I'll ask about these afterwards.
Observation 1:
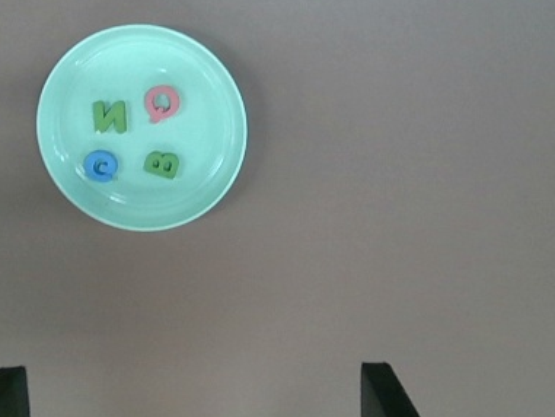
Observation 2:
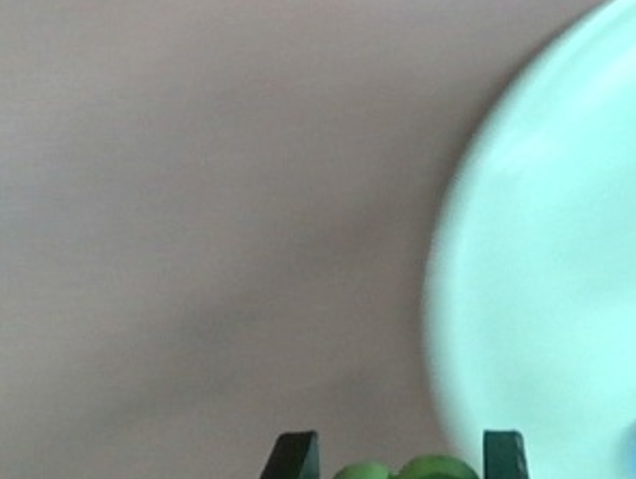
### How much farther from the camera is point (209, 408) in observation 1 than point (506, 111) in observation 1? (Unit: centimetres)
approx. 9.0 cm

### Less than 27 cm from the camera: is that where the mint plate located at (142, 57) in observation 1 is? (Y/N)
N

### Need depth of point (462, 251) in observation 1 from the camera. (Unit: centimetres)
approx. 61.4 cm

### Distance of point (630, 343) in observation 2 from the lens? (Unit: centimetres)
approx. 23.6 cm

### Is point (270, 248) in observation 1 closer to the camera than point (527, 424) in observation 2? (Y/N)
N

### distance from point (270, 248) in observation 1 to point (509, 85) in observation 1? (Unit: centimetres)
approx. 28.6 cm

